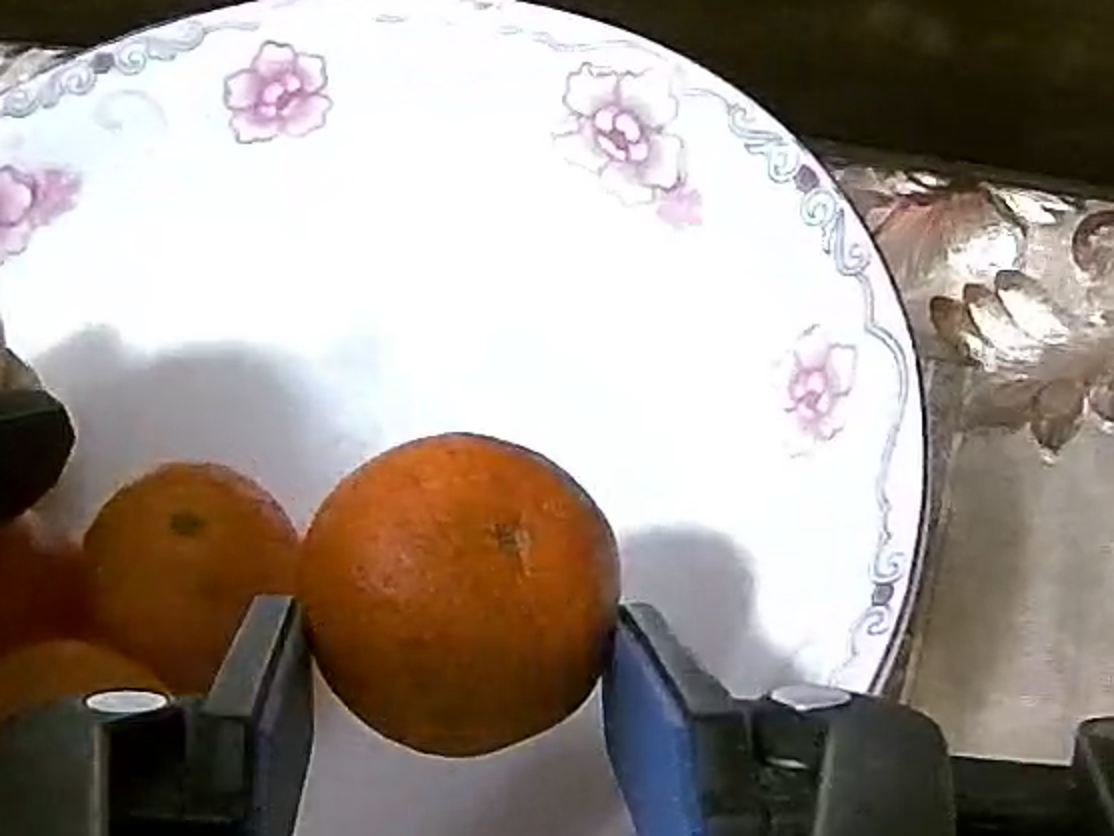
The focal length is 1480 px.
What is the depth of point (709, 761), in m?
0.097
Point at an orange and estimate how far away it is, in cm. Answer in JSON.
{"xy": [5, 587], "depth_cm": 18.6}
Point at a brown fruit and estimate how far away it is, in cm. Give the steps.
Position in the image: (461, 569)
Edge pixels: (413, 442), (513, 743)
Size in the image = sqrt((513 - 413)^2 + (743 - 442)^2) = 317 px
Actual size: about 3.0 cm
Depth = focal length * actual size / size in the image = 1480 * 3.0 / 317 = 14.0 cm
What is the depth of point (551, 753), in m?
0.184
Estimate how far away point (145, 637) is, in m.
0.183
